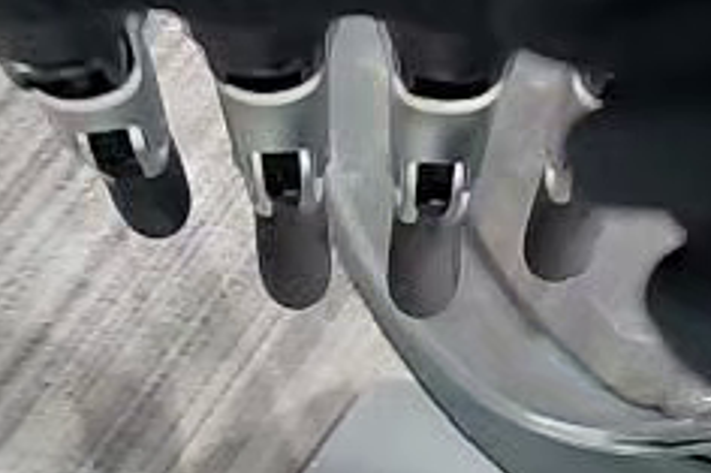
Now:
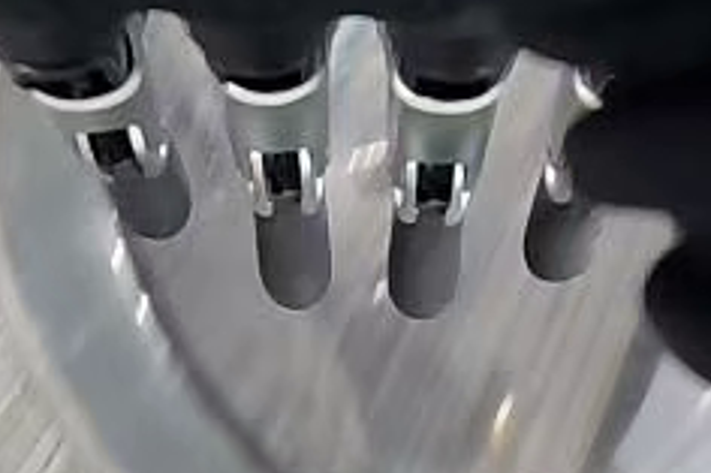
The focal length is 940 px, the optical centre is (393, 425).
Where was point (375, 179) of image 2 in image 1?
out of view
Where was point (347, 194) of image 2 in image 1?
hidden
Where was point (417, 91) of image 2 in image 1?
on the gripper
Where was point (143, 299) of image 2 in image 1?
hidden
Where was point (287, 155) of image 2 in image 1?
on the gripper
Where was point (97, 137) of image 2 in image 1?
on the gripper
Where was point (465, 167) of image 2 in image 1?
on the gripper
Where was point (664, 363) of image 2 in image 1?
out of view
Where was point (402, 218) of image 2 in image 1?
on the gripper
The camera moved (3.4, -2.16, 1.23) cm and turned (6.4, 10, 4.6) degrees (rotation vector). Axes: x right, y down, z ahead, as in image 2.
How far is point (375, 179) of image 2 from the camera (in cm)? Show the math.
Same point in image 1: out of view, so can't triangulate
Depth ≈ 26.6 cm
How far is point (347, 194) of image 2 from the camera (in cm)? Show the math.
Same point in image 1: hidden, so can't triangulate
Depth ≈ 26.8 cm
